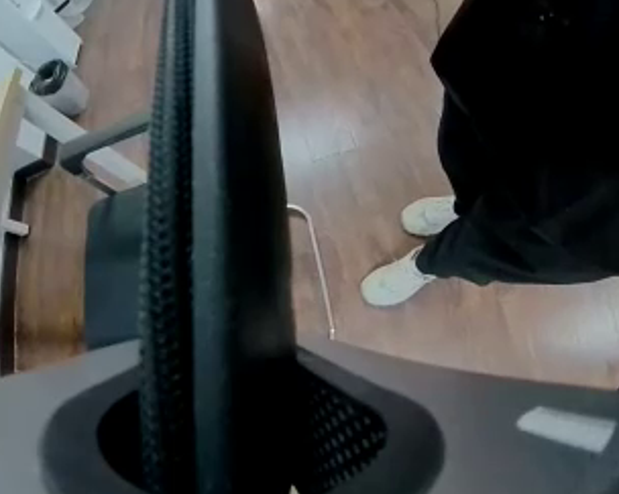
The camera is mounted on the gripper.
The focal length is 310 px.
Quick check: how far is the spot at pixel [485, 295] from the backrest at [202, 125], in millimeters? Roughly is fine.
1072 millimeters.

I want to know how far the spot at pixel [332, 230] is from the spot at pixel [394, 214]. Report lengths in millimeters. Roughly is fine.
208 millimeters.

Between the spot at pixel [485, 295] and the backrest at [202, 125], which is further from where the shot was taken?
The spot at pixel [485, 295].

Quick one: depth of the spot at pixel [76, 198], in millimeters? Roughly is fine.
1232 millimeters.

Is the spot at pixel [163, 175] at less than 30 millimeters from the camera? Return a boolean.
False

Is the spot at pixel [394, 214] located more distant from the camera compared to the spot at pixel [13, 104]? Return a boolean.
True

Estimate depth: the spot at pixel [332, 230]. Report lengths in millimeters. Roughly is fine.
1047 millimeters.

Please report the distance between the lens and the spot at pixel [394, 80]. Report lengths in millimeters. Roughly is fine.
1091 millimeters.

